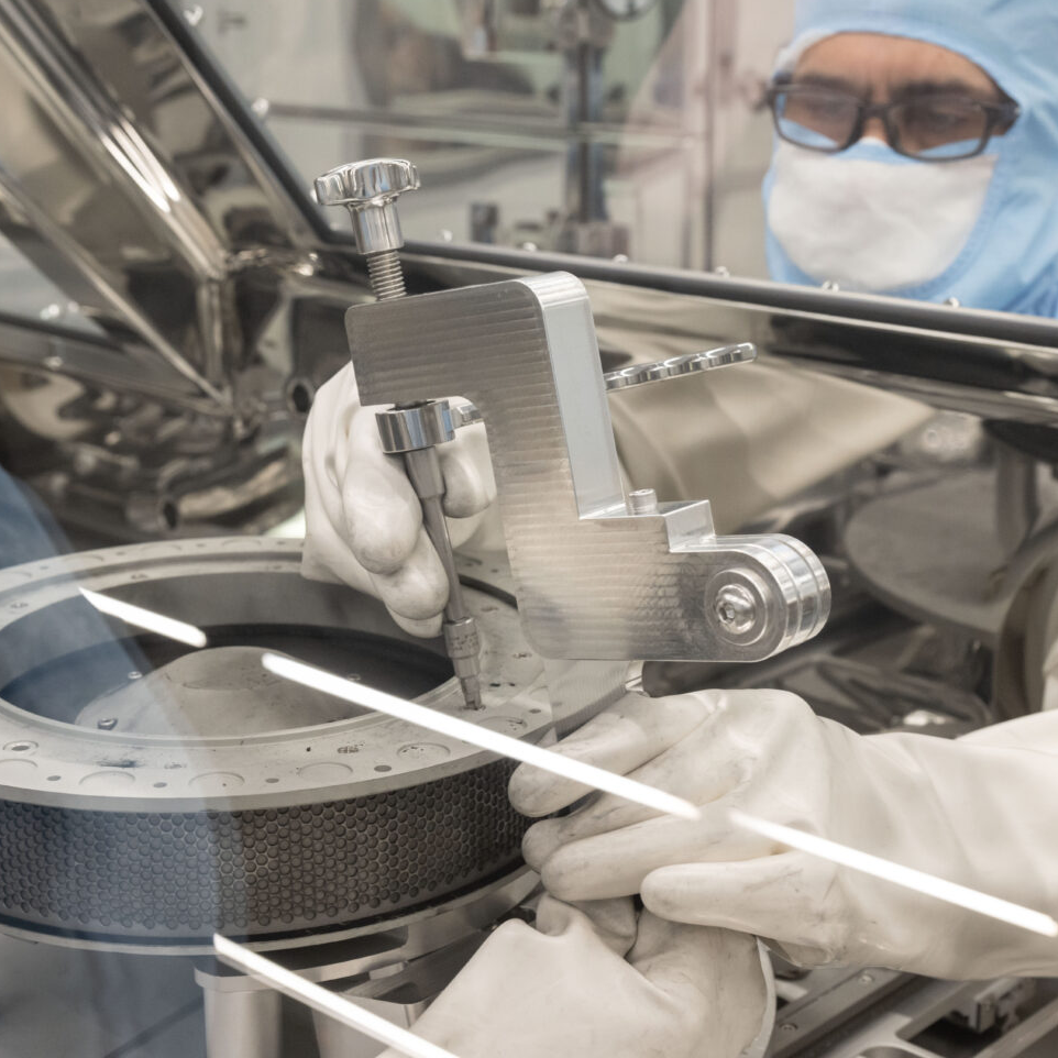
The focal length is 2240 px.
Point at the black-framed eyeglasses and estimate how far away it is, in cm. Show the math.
Location: (900, 121)
Opposite edges: (771, 111), (1007, 128)
Size in pixels = √((1007 - 771)² + (128 - 111)²) = 237 px
Physical size ≈ 15.3 cm
Depth = focal length · physical size / size in pixels = 2240 · 15.3 / 237 = 144.6 cm
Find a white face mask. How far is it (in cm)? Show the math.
Location: (874, 212)
Opposite edges: (768, 212), (979, 212)
Size in pixels = 979 - 768 = 211 px
Physical size ≈ 13.2 cm
Depth = focal length · physical size / size in pixels = 2240 · 13.2 / 211 = 140.1 cm
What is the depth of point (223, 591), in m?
1.13
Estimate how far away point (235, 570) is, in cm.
113.8
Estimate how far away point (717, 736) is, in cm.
95.2
